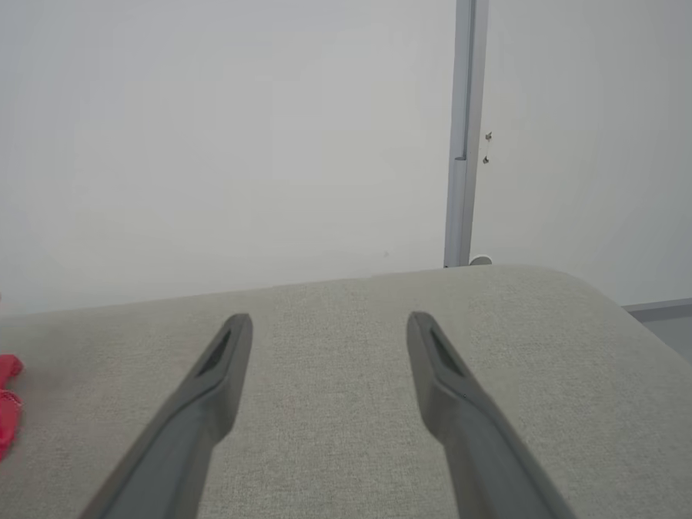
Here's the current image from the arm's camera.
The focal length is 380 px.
The distance of the surface at (392, 493) from the surface at (526, 29) is about 65.7 cm.
The distance of the surface at (394, 149) from the surface at (599, 315) is about 34.3 cm.
The distance of the surface at (274, 250) from the surface at (199, 406) is about 56.3 cm.
The front-to-back separation from the surface at (559, 324) back to the surface at (394, 149) is 20.3 cm.
Between the surface at (392, 493) and the surface at (274, 250), the one more in the foreground is the surface at (392, 493).
The distance between the lens and the surface at (526, 29) is 59.2 cm.
Measured from the camera, the closer of the surface at (199, 406) and the surface at (599, 315) is the surface at (199, 406).
